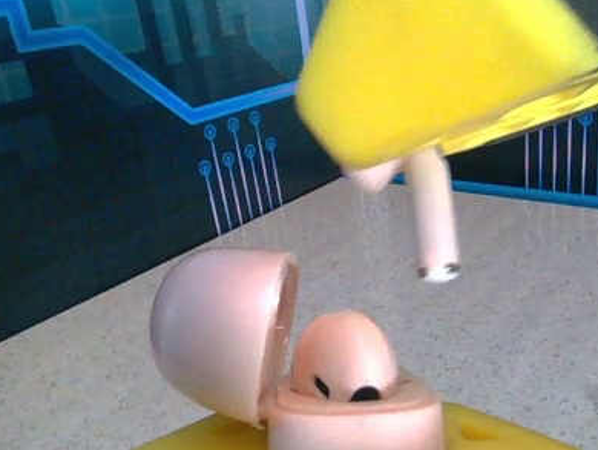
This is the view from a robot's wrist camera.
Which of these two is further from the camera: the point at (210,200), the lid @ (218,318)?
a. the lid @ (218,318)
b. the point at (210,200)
b
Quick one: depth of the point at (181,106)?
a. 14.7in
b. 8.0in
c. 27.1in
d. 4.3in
c
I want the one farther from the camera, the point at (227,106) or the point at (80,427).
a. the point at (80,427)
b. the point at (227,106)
b
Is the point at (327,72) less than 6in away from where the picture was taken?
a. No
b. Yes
b
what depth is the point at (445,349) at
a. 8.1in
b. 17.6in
b
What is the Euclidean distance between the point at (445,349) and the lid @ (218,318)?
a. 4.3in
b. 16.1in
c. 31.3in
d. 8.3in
b
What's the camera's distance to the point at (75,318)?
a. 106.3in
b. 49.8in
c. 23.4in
c
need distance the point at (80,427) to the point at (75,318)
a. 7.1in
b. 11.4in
a
